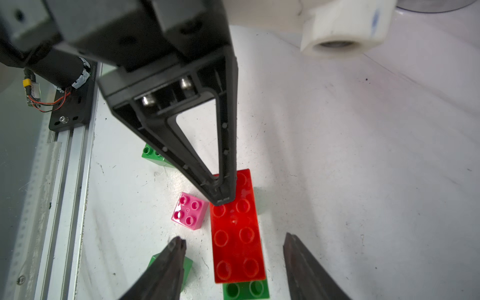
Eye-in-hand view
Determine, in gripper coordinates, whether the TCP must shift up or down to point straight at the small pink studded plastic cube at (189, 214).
Down

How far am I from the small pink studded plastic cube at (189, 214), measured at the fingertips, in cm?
11.4 cm

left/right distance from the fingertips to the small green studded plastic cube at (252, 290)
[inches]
Right 0.4 in

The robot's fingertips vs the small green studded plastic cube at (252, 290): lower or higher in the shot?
Higher

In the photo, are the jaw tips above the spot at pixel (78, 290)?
Yes

